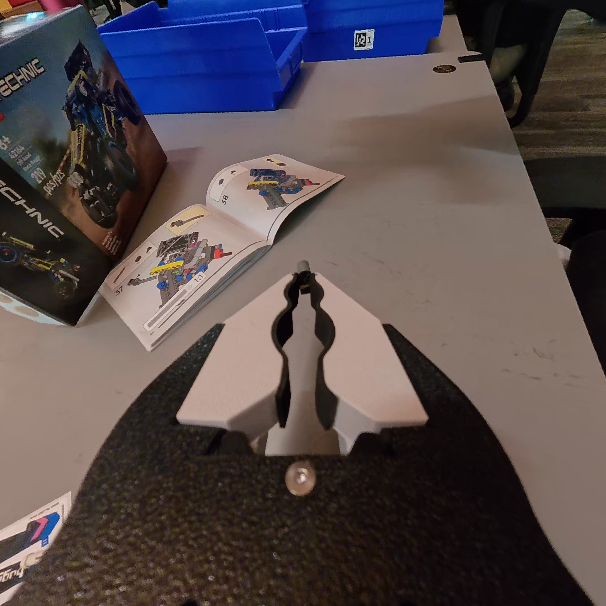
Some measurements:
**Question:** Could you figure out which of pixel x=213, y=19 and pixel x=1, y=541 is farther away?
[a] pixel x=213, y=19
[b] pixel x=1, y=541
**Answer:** a

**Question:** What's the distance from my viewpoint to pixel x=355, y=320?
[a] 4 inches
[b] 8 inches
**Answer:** a

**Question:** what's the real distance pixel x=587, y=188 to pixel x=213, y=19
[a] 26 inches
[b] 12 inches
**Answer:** a

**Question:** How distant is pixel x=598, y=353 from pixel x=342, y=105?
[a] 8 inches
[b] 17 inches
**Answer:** b

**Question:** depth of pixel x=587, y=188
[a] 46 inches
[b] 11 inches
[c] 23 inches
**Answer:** b

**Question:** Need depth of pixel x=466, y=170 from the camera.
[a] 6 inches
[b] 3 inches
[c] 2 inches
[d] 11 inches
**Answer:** d

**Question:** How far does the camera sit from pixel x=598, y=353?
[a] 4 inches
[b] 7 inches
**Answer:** b

